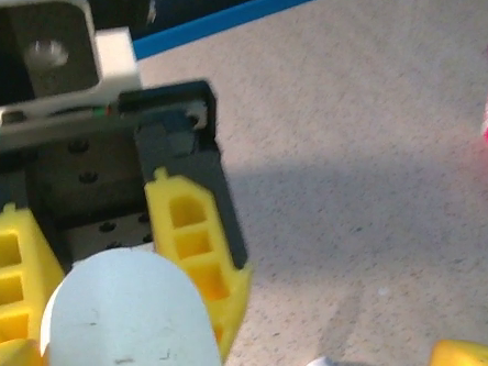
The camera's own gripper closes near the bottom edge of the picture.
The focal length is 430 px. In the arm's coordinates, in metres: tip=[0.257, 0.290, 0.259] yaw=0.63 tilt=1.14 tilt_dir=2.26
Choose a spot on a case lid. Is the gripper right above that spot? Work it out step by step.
Case lid: at (136, 357)
Where the gripper would land: below the picture
Offset right in the picture ≈ -0.021 m
Offset up in the picture ≈ 0.000 m
Picture right, in the arm's axes = (cos(yaw), sin(yaw)) = (cos(0.63), sin(0.63)) = (0.808, 0.589)
Picture up, in the arm's axes = (-sin(yaw), cos(yaw)) = (-0.589, 0.808)
Move = offset right × picture right + offset up × picture up = -0.021 × (0.808, 0.589) + 0.000 × (-0.589, 0.808) = (-0.017, -0.012) m
Target = tip + move = (0.257, 0.290) + (-0.017, -0.012) = (0.240, 0.278) m
Length of the move = √((-0.017)² + (-0.012)²) = 0.021 m
Lined up (within 0.02 m)? 0.021 ≥ 0.02, so no
